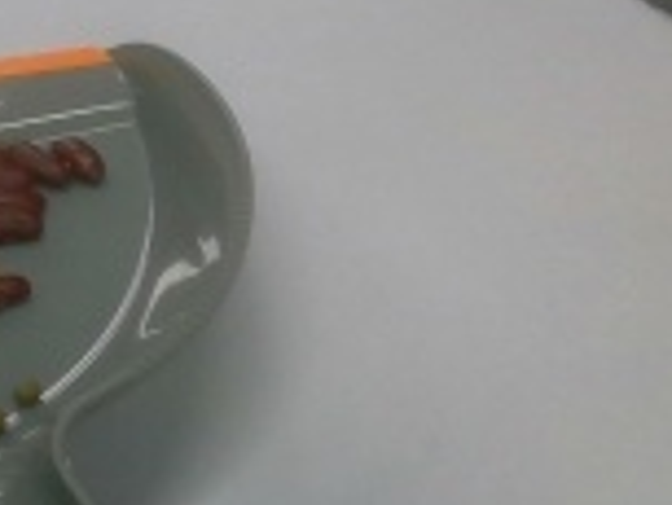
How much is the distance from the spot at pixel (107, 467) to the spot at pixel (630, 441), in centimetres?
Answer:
Going straight from the spot at pixel (107, 467) to the spot at pixel (630, 441) covers 11.1 cm.
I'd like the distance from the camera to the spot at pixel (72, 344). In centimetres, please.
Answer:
The z-distance from the camera to the spot at pixel (72, 344) is 19.6 cm.
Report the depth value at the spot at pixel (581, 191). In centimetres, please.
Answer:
From the viewpoint of this photo, the spot at pixel (581, 191) is 27.6 cm away.
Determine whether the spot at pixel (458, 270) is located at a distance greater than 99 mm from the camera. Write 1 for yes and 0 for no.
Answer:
1
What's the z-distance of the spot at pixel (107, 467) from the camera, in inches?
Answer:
From where the picture was taken, the spot at pixel (107, 467) is about 6.9 in away.
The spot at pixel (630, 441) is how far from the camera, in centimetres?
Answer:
The estimated depth of the spot at pixel (630, 441) from the camera is 20.9 cm.
